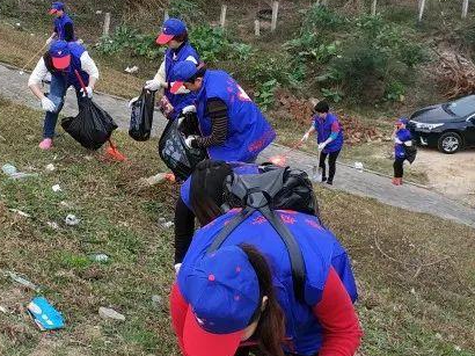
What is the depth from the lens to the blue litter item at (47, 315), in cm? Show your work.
Opposite edges: (31, 299), (61, 329)
Actual size across the line of sight ≈ 23.9 cm
Apparent size = √((61 − 31)² + (329 − 299)²) = 42 px
Focal length ≈ 810 px
Distance = focal length × actual size / apparent size = 810 × 23.9 / 42 = 460.9 cm
